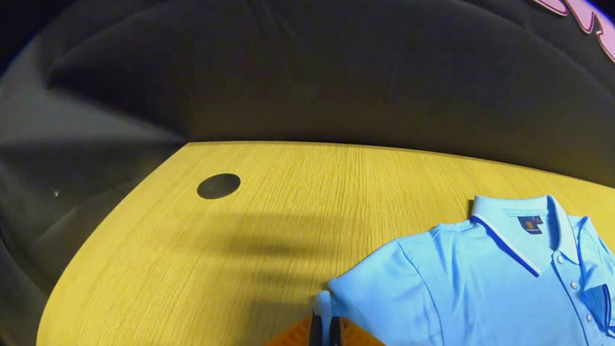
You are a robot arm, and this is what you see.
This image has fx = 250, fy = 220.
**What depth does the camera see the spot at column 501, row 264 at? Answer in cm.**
15.7 cm

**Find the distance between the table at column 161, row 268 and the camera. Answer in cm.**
16.2 cm

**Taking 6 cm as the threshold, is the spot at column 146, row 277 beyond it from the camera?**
Yes

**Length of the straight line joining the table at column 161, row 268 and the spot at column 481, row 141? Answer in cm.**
42.7 cm

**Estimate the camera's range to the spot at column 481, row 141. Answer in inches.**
11.7 in

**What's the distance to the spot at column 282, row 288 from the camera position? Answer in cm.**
15.8 cm

